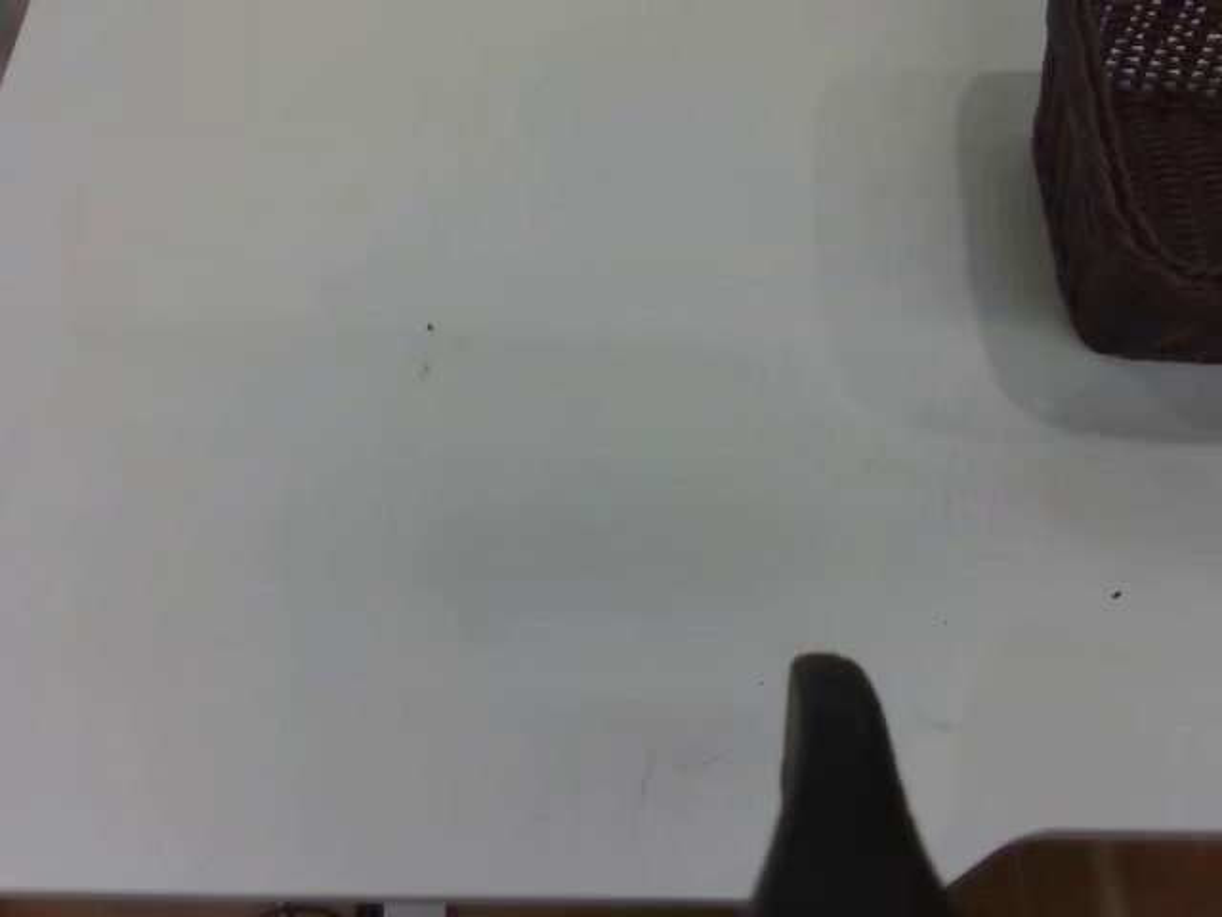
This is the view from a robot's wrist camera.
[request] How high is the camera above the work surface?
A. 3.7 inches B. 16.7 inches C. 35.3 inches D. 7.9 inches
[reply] B
